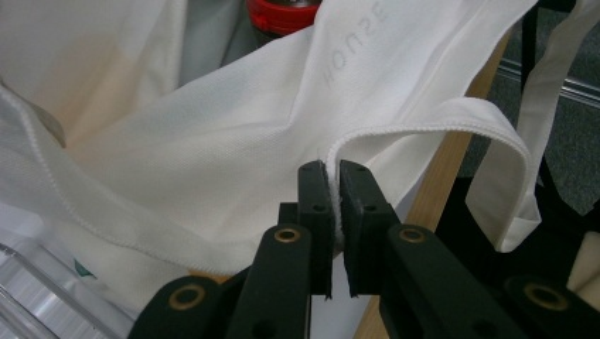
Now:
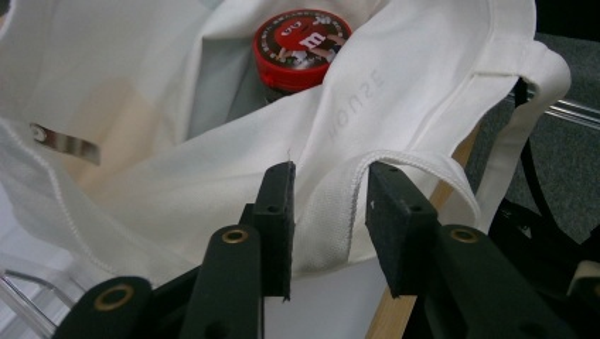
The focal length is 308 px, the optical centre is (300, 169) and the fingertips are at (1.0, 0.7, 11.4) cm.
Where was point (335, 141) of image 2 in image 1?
[332, 86]
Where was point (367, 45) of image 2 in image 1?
out of view
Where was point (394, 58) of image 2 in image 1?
out of view
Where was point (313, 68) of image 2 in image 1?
[313, 5]
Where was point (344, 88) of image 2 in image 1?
[340, 24]
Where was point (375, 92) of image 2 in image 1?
[378, 28]
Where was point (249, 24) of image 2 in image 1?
out of view
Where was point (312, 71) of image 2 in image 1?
[311, 9]
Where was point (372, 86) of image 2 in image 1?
[374, 21]
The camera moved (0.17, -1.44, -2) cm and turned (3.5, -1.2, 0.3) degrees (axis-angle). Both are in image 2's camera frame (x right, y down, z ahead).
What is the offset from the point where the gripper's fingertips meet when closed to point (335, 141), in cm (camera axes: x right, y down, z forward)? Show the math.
In image 1: (332, 86)
Lens distortion: small
Without the rotation = (332, 86) rotated by (-3.5, 1.2, -0.3) degrees = (338, 106)
Disparity in y = 106 − 141 = -35 px
Pixels from centre = 106 − 169 = -63 px
Depth = (focal length × move down − pixels from centre × move ahead) / disparity = (308 × (-1.44) − (-63) × (-2)) / (-35) = (-443.52 − 126) / (-35) = -569.52 / (-35) = 16.3 cm
Right of the camera = (x − centre x) × depth / focal length = (335 − 300) × 16.3 / 308 = 1.9 cm
Down from the camera = (y − centre y) × depth / focal length = (141 − 169) × 16.3 / 308 = -1.5 cm
Offset = (right, down, depth) − fingertips = (1.9, -1.5, 16.3) − (1.0, 0.7, 11.4) = (0.9, -2.2, 4.9) cm
Between the fingers? no
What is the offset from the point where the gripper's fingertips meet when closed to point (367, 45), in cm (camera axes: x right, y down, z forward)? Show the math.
In image 1: out of view, so can't triangulate
Estimated depth ≈ 16.9 cm
Right of the camera = (x − centre x) × depth / focal length = (367 − 300) × 16.9 / 308 = 3.7 cm
Down from the camera = (y − centre y) × depth / focal length = (45 − 169) × 16.9 / 308 = -6.8 cm
Offset = (right, down, depth) − fingertips = (3.7, -6.8, 16.9) − (1.0, 0.7, 11.4) = (2.7, -7.5, 5.5) cm
Between the fingers? no
